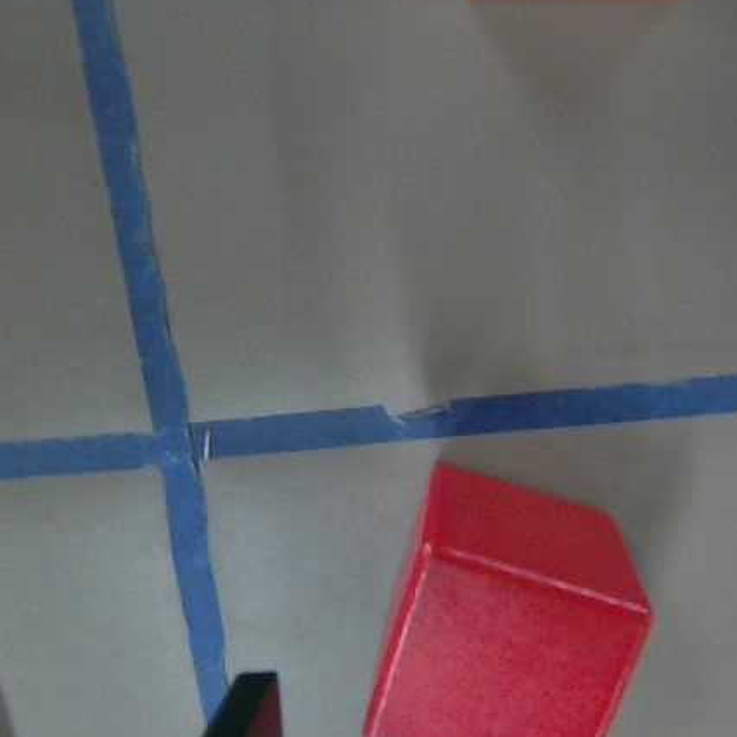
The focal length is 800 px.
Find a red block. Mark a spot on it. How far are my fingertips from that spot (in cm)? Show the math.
Where the fingertips would meet: at (519, 684), depth ≈ 16.0 cm
Red block: at (519, 623), depth ≈ 16.2 cm
Ahead = object depth − fingertip depth = 16.2 − 16.0 = 0.2 cm
Right of the fingertips ≈ 0.0 cm
Down from the fingertips ≈ -1.1 cm
Straight-line distance = √(ahead² + right² + down²) = √(0.2² + 0.0² + (-1.1)²) = 1.1 cm
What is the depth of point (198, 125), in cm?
18.6
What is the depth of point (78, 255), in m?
0.194
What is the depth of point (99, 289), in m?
0.196
